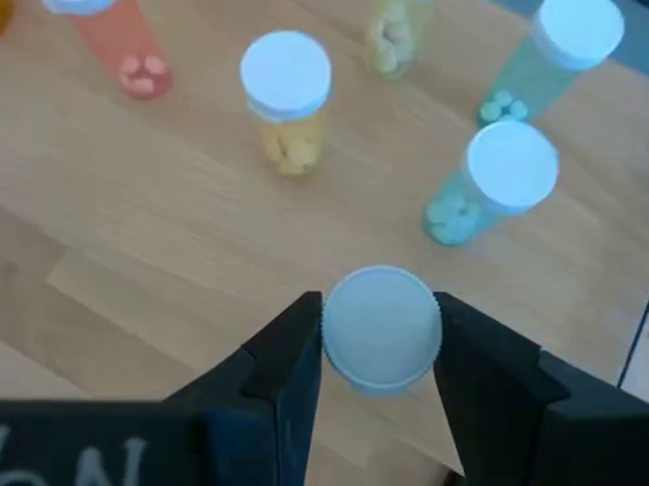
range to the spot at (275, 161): 17.7 centimetres
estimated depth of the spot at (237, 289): 17.2 centimetres
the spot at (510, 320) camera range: 17.4 centimetres
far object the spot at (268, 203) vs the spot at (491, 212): The spot at (268, 203)
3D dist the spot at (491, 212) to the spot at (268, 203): 8.9 centimetres
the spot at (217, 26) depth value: 20.0 centimetres
